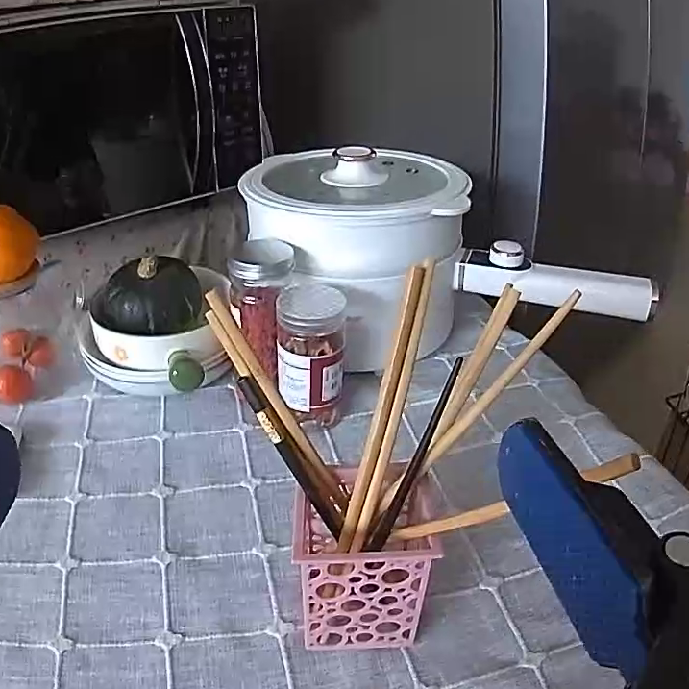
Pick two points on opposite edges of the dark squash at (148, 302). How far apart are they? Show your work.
True size: about 7.8 cm
Edge pixels: (148, 256), (148, 334)
Size in the image = 334 - 256 = 78 px
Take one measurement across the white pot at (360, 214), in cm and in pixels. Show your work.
True size: about 22.2 cm
Edge pixels: (355, 147), (355, 370)
Size in the image = 370 - 147 = 223 px
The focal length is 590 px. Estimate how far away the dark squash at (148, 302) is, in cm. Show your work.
Depth = focal length * true size / size in the image = 590 * 7.8 / 78 = 59.0 cm
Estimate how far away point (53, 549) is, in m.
0.39
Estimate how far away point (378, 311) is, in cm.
54.5
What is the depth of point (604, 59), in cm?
70.1
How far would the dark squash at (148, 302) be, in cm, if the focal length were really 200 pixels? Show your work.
Depth = focal length * true size / size in the image = 200 * 7.8 / 78 = 20.0 cm
